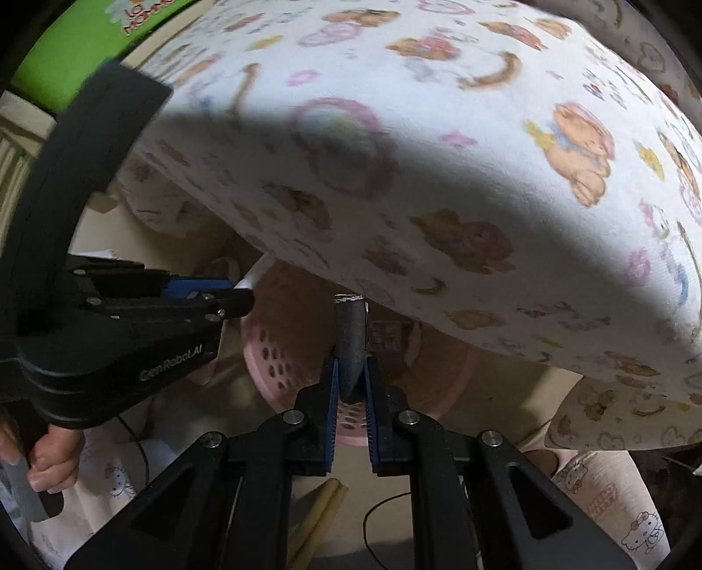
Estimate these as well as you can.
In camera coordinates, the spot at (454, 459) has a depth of 62 mm.
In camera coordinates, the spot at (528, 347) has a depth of 125 mm.
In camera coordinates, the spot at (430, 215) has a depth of 70 mm.
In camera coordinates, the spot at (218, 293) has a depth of 138 mm.
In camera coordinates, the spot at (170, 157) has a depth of 132 mm.
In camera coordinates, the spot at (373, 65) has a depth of 60 mm.
